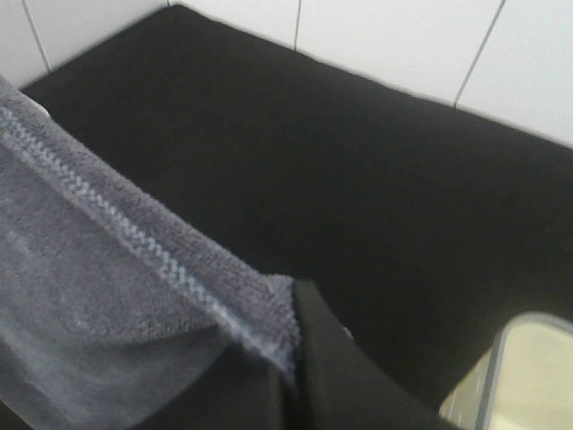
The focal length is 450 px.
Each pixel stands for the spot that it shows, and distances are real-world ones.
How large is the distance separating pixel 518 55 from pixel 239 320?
2.639 ft

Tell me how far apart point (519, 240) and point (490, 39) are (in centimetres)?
33.6

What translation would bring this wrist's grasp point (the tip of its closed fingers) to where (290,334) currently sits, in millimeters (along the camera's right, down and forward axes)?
(1, -4, -31)

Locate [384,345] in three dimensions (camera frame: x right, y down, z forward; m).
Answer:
(0.122, 0.182, 0.562)

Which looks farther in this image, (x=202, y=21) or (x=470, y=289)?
(x=202, y=21)

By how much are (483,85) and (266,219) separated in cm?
46.9

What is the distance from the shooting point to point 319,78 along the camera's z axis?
3.024ft

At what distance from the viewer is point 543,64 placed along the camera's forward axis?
0.736 meters

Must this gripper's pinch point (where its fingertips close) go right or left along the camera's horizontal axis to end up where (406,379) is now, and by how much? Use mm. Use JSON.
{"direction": "right", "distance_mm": 142}

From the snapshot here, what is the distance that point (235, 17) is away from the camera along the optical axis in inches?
39.60

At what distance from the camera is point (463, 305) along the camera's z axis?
1.982 feet

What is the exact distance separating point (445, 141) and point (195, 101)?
18.45 inches

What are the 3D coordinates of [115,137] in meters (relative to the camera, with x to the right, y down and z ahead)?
(-0.295, -0.107, 0.777)

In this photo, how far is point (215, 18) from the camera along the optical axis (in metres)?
1.046

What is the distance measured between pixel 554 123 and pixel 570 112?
0.032 m

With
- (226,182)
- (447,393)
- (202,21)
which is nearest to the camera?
(447,393)

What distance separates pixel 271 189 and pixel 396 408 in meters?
0.657

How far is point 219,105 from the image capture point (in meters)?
0.850

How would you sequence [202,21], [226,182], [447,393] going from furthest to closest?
[202,21] > [226,182] > [447,393]

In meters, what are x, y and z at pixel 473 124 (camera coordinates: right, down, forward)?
(0.352, -0.142, 0.851)

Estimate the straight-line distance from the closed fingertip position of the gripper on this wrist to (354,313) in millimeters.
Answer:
492

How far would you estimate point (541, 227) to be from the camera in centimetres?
70.0

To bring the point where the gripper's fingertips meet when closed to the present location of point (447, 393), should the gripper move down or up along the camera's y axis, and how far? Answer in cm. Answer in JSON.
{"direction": "down", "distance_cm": 19.4}

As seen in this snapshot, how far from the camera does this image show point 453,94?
0.851 metres

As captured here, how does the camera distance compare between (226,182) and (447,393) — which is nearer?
(447,393)

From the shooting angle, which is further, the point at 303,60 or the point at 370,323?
the point at 303,60

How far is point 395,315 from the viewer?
58.9 cm
